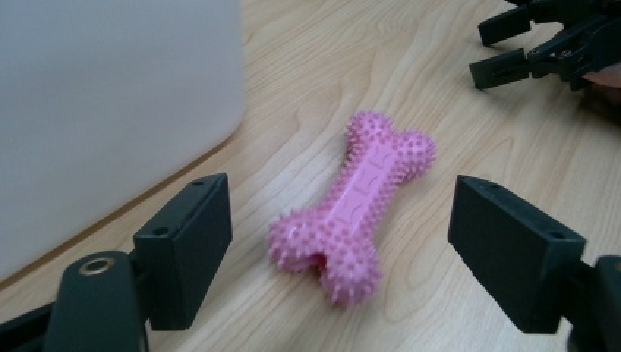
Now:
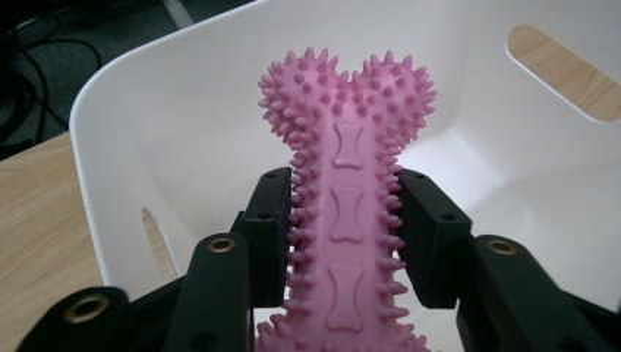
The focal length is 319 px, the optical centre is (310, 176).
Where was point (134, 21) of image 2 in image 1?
out of view
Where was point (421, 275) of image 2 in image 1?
on the gripper
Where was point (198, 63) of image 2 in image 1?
out of view
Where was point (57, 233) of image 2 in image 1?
out of view
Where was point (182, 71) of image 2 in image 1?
out of view
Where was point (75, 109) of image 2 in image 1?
out of view
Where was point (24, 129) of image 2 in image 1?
out of view
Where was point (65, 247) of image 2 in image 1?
out of view
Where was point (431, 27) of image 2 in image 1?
out of view
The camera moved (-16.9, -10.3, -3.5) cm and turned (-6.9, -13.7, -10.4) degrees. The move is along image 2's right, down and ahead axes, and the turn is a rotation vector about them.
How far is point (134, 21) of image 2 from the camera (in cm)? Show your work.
Same point in image 1: out of view, so can't triangulate
Depth: about 134.1 cm
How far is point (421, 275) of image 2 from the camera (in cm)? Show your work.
Same point in image 1: it moves with the camera, so can't triangulate
Depth: about 8.0 cm
